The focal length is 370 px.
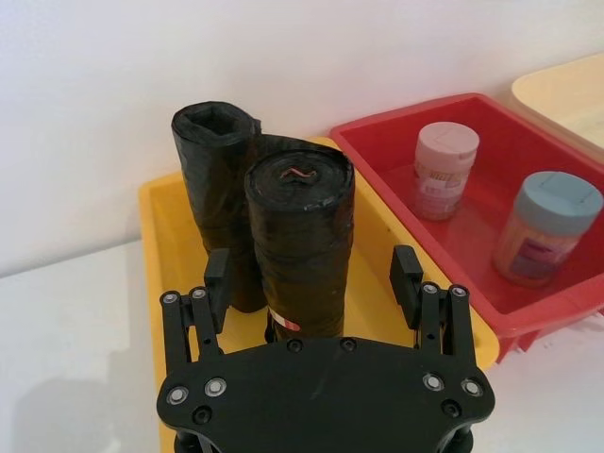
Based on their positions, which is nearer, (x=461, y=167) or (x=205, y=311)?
(x=205, y=311)

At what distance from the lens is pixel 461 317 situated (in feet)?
0.47

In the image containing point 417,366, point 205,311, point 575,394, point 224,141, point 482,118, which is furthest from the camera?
point 482,118

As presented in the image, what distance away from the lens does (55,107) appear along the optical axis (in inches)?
10.21

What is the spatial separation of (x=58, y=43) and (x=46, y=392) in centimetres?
24.1

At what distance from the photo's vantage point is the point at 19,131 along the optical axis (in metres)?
0.26

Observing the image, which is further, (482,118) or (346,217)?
(482,118)

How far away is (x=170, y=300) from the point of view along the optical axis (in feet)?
0.50

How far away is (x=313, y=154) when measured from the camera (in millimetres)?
173

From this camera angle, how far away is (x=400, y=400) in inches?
4.03

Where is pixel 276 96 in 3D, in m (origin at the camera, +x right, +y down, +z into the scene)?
(-0.022, -0.113, 0.321)

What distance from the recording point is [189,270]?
0.33 m

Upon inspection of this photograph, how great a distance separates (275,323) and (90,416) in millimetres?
156

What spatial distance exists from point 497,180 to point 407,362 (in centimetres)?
35.8

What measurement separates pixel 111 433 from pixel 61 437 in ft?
0.11

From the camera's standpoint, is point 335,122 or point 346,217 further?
point 335,122

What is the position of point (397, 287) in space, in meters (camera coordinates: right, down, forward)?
(0.043, 0.026, 0.165)

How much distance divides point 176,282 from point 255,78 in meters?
0.18

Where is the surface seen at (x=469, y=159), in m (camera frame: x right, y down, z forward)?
(0.145, -0.059, 0.319)

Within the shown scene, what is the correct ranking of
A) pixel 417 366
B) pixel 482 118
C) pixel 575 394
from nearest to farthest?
pixel 417 366
pixel 575 394
pixel 482 118

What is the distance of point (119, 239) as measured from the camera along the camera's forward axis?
36.2 centimetres

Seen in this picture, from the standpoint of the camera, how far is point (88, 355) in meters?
0.29

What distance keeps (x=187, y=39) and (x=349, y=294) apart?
231 mm
